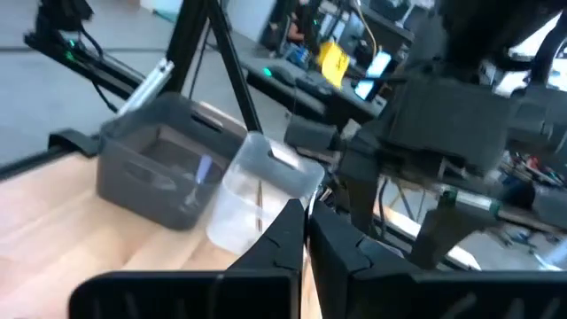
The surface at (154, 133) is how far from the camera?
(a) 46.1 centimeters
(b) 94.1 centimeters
a
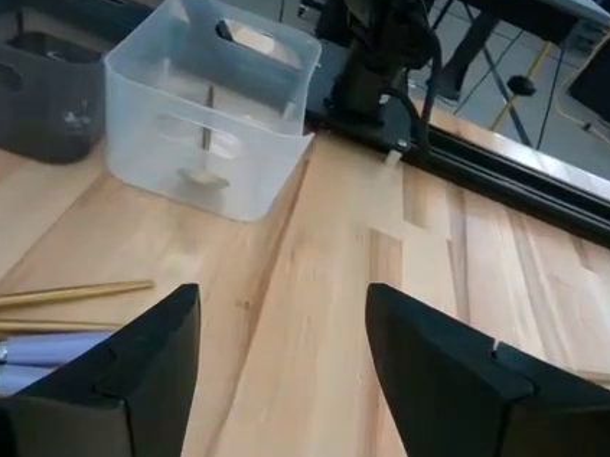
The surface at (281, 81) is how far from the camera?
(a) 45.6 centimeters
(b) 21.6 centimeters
a
